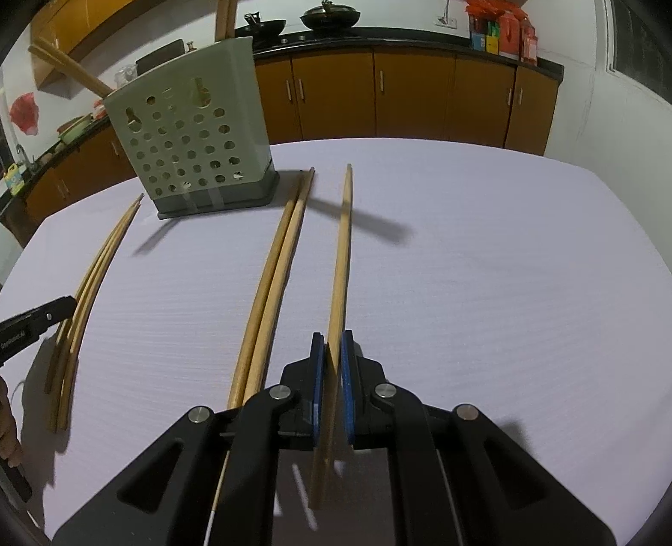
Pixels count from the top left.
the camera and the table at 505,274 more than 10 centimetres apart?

yep

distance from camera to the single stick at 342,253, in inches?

6.9 inches

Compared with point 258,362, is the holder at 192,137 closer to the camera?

nope

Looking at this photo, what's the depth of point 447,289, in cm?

15.2 centimetres

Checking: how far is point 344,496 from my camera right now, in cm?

8.3 centimetres

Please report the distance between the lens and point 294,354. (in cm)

13.2 centimetres

